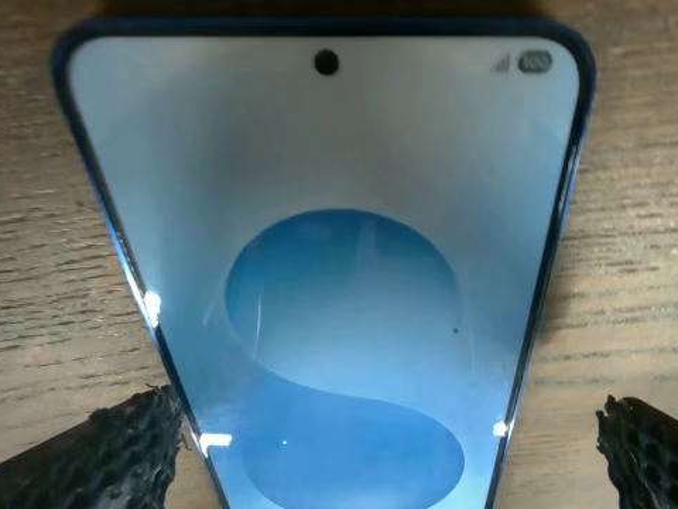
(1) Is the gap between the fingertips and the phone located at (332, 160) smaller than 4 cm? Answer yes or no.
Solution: No.
